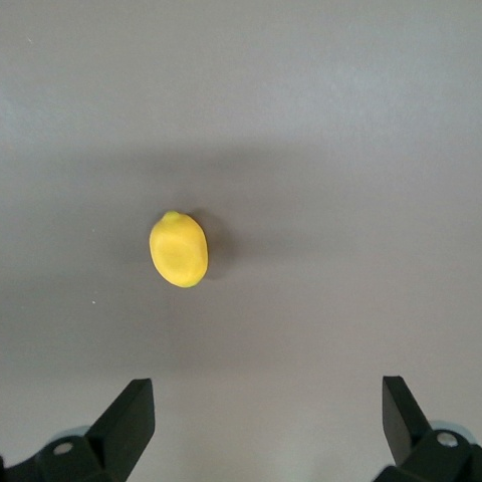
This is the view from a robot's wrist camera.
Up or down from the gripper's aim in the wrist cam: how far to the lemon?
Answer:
Up by 0.030 metres.
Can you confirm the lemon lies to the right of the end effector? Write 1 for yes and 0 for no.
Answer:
0
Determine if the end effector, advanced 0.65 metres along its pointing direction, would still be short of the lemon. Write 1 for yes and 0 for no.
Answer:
0
